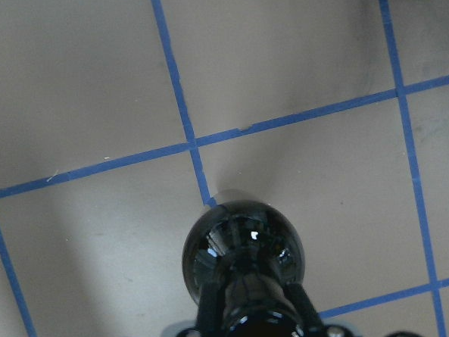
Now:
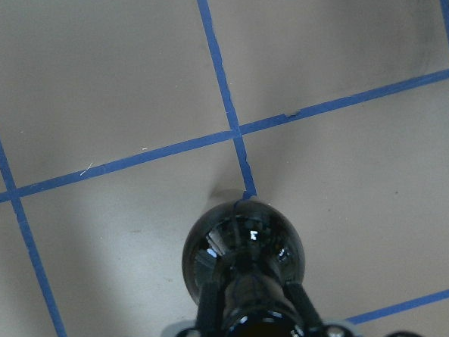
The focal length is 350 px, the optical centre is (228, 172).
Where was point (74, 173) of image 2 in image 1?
[41, 179]
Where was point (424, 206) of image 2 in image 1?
[367, 215]
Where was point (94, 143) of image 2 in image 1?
[60, 152]
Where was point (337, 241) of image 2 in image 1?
hidden
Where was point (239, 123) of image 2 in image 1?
[195, 136]
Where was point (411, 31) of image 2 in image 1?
[356, 54]
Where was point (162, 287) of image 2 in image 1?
[123, 286]
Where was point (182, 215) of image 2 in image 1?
[141, 220]
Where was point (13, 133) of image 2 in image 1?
out of view
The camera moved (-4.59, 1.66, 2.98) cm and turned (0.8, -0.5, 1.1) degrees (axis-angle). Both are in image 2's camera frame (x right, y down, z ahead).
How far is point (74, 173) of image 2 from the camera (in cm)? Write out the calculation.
In image 1: (41, 179)
Lens distortion: small
With the camera's turn undone = (41, 179) rotated by (-0.8, 0.5, -1.1) degrees = (45, 187)
Parallax in x = 45 − 74 = -29 px
Pixels from centre = 45 − 228 = -183 px
Depth = (focal length × move right − pixels from centre × move ahead) ÷ parallax = (350 × (-4.59) − (-183) × 2.98) ÷ (-29) = (-1606.5 − (-545.34)) ÷ (-29) = -1061.16 ÷ (-29) = 36.6 cm
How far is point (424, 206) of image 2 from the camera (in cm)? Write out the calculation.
In image 1: (367, 215)
Lens distortion: small
With the camera's turn undone = (367, 215) rotated by (-0.8, 0.5, -1.1) degrees = (372, 217)
Parallax in x = 372 − 424 = -52 px
Pixels from centre = 372 − 228 = 144 px
Depth = (focal length × move right − pixels from centre × move ahead) ÷ parallax = (350 × (-4.59) − 144 × 2.98) ÷ (-52) = (-1606.5 − 429.12) ÷ (-52) = -2035.62 ÷ (-52) = 39.1 cm
